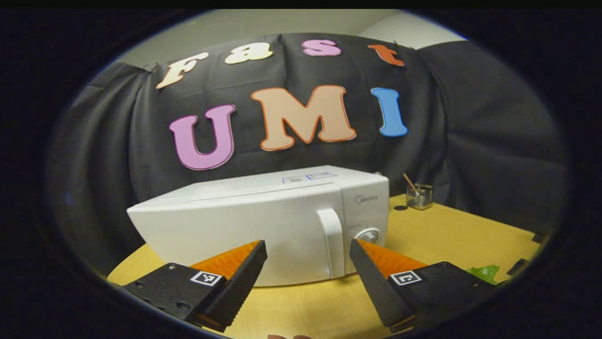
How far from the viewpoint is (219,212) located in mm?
202

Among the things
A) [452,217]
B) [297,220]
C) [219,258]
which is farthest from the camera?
[452,217]

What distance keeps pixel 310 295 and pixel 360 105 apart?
2.312 feet

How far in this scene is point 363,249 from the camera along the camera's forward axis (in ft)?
0.378

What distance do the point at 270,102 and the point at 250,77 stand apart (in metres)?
0.158

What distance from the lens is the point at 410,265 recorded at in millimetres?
78

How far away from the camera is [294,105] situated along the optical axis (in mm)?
601

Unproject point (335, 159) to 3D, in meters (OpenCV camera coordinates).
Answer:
(0.131, -0.043, 0.654)

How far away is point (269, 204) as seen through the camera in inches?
8.25

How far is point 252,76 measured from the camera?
0.575m

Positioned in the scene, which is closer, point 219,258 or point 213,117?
point 219,258

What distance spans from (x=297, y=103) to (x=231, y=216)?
530 millimetres

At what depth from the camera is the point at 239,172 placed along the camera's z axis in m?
0.619

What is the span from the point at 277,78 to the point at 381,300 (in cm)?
72.8

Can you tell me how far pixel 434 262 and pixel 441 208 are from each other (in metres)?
0.353

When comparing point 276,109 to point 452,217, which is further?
point 276,109

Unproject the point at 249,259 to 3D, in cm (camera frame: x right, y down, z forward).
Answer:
(-3.7, 7.1, 10.3)

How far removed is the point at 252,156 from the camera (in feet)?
2.031

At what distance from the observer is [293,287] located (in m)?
0.258

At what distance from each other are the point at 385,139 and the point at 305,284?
0.637 m

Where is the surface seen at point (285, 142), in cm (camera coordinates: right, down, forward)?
(-5.8, -11.0, 62.2)

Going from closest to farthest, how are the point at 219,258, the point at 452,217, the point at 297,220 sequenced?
the point at 219,258, the point at 297,220, the point at 452,217

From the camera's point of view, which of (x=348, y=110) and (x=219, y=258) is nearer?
(x=219, y=258)
